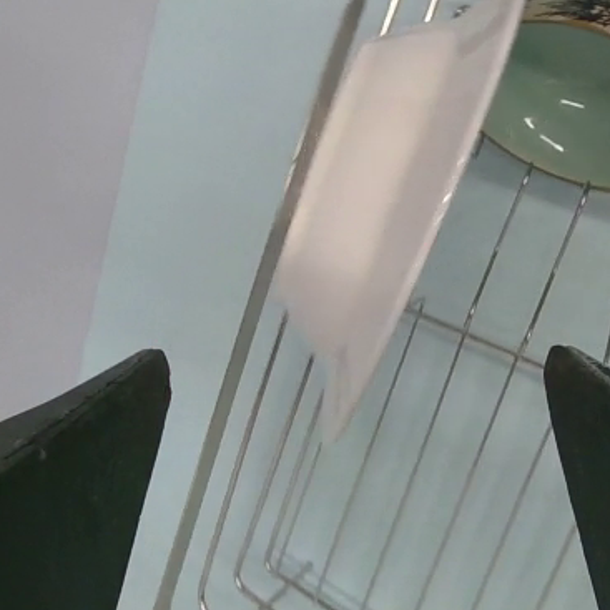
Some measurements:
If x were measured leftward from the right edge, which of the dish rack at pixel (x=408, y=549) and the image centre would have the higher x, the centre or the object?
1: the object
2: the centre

2

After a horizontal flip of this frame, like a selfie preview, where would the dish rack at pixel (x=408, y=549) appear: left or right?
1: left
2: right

1

